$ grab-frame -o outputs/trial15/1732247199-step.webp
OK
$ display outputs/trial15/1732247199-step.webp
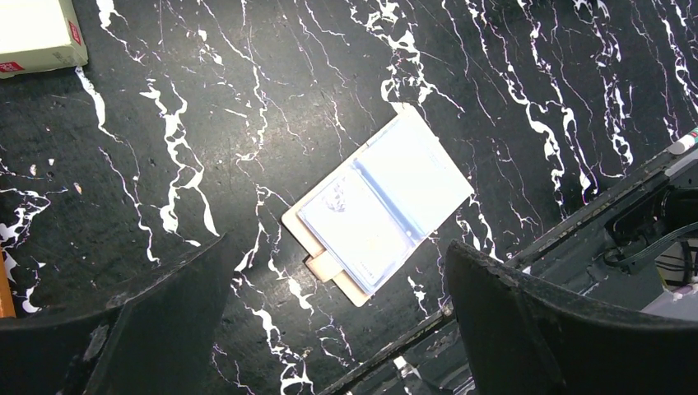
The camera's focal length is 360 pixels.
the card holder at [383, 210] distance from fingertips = 0.165 metres
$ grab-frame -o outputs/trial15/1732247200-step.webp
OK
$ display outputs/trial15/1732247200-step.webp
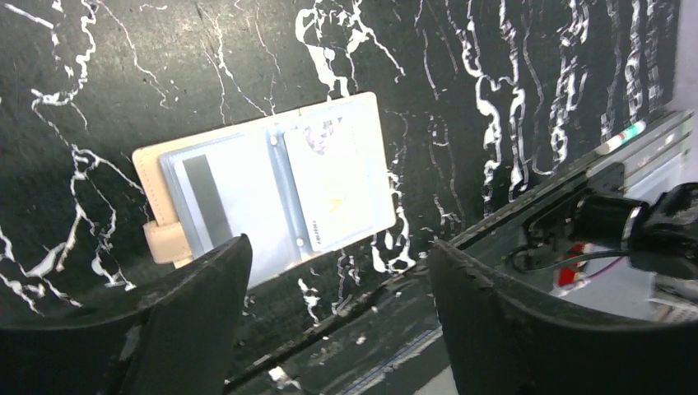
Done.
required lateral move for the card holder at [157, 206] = Left
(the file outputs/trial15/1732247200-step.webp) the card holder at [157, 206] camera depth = 0.198 metres
